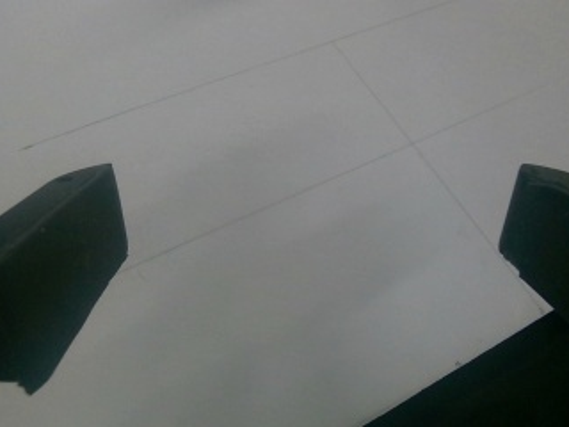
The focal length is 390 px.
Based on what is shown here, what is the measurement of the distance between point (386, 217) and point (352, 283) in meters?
0.040

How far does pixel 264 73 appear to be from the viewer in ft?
0.793

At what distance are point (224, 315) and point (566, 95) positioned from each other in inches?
9.63

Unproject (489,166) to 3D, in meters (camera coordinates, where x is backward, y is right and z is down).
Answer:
(-0.214, 0.115, -0.026)

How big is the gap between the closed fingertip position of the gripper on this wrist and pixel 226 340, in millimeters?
92

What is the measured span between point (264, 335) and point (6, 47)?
0.245m

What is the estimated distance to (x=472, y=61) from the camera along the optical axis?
25.0 cm

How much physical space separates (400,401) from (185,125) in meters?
0.178

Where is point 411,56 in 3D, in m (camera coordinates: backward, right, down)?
(-0.251, 0.083, -0.103)

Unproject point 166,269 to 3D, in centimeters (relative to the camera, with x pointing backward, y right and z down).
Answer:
(-18.4, -5.6, 2.7)

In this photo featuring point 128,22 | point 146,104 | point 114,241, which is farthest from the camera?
point 128,22

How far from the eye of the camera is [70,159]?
21.0cm

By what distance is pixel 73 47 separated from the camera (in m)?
0.249

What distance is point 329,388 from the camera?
16.2 cm

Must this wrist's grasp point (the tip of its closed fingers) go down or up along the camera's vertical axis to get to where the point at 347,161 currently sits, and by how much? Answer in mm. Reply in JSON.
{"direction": "up", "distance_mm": 24}

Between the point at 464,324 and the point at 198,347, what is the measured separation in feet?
0.396

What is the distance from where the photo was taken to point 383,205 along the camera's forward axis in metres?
0.202

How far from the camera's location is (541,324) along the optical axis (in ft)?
0.578

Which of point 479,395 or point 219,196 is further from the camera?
point 219,196

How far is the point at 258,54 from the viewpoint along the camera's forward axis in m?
0.249

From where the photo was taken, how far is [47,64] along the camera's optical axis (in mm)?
241

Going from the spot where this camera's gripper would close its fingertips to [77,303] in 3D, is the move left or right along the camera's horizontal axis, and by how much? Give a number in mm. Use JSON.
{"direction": "left", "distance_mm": 44}

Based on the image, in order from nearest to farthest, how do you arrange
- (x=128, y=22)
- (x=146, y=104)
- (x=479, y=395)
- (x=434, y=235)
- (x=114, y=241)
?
(x=114, y=241) → (x=479, y=395) → (x=434, y=235) → (x=146, y=104) → (x=128, y=22)

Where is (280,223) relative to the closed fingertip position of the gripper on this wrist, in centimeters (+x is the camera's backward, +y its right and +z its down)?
(-8.8, -0.8, 1.0)

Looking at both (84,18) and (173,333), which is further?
(84,18)
